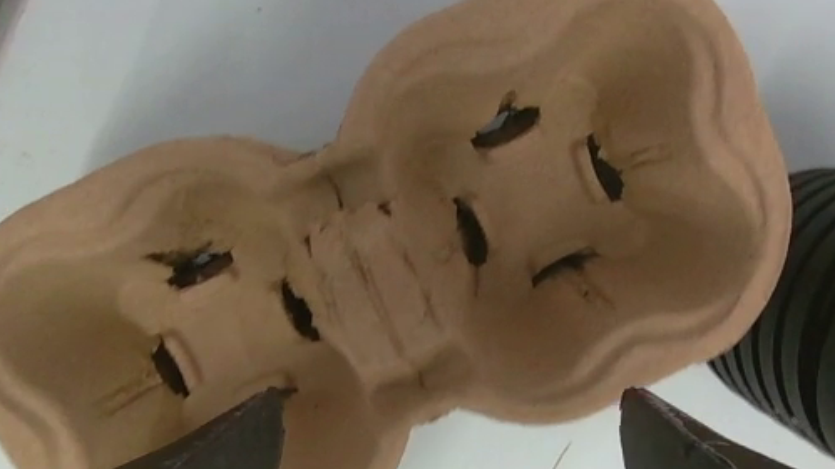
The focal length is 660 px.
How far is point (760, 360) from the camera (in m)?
0.197
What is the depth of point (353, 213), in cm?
15.6
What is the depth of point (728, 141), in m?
0.164
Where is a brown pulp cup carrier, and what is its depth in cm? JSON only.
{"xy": [537, 225], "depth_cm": 20.3}
